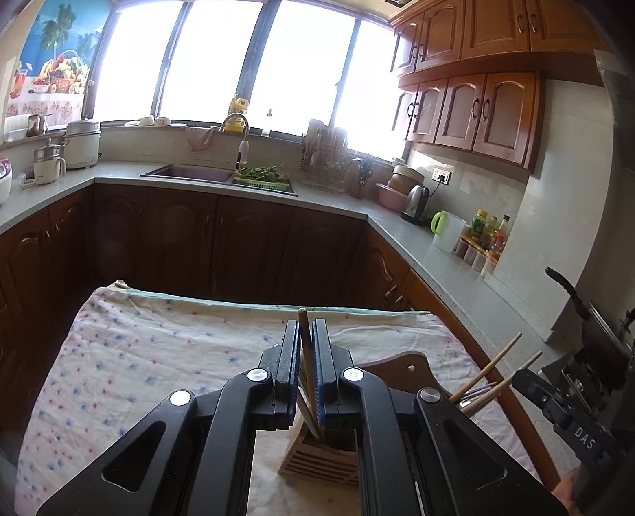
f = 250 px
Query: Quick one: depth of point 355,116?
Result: Depth: 1644 millimeters.
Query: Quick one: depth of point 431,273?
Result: Depth: 724 millimeters.
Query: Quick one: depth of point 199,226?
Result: Depth: 1078 millimeters.
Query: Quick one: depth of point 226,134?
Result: Depth: 1355 millimeters.
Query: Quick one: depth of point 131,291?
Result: Depth: 379 millimeters.
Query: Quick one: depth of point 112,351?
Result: Depth: 260 millimeters.
